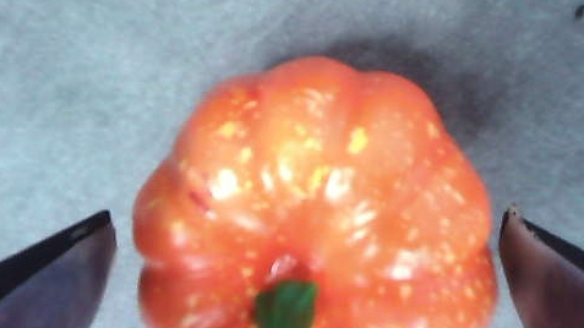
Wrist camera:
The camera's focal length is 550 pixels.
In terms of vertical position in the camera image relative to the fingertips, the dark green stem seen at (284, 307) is further down.
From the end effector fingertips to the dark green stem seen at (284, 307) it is 1.4 inches.
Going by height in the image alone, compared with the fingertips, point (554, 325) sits lower.
